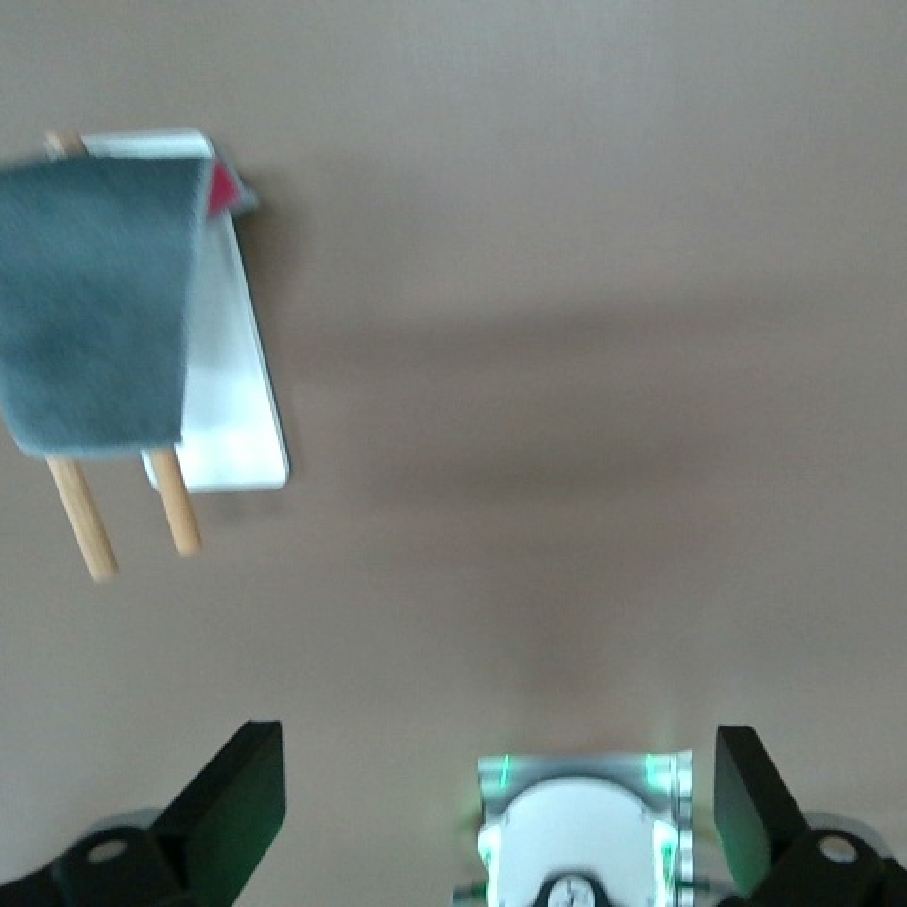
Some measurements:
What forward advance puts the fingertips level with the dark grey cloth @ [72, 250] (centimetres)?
21.4 centimetres
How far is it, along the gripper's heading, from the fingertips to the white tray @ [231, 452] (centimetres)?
37.3 centimetres
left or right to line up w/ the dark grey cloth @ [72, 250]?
left
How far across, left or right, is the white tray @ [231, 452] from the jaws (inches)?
left by 8.8 inches
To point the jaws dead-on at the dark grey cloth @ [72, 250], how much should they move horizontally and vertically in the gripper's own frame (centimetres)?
left by 23.0 centimetres, up by 15.0 centimetres
